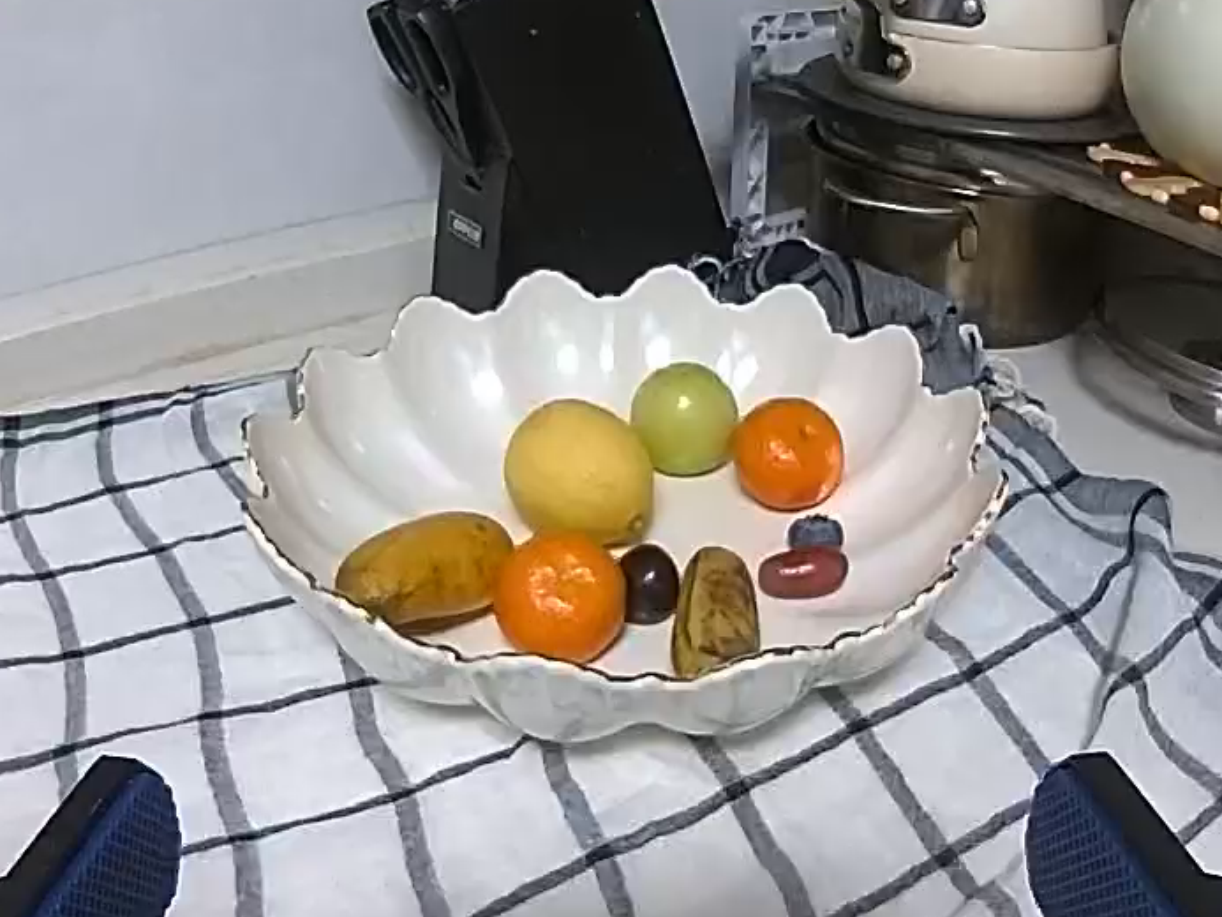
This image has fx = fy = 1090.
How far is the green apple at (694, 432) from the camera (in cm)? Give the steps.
Actual span ≈ 5.0 cm
Edges: (657, 371), (716, 469)
Apparent span = √((716 − 657)² + (469 − 371)²) = 114 px
Distance = focal length × actual span / apparent span = 1090 × 5.0 / 114 = 47.8 cm
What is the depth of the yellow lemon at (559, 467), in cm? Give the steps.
Actual span ≈ 5.9 cm
Edges: (505, 459), (653, 482)
Apparent span = √((653 − 505)² + (482 − 459)²) = 150 px
Distance = focal length × actual span / apparent span = 1090 × 5.9 / 150 = 42.9 cm
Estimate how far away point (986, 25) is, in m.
0.54
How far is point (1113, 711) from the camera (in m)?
0.34
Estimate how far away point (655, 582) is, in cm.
39.4
